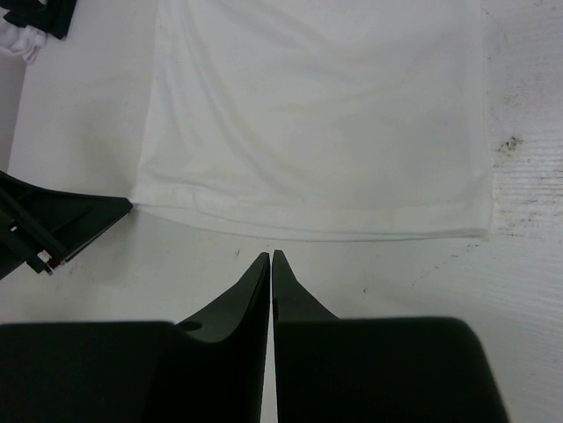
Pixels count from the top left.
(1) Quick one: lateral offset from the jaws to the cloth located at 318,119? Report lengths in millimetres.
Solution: 31 mm right
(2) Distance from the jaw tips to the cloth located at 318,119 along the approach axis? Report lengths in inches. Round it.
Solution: approx. 5 in
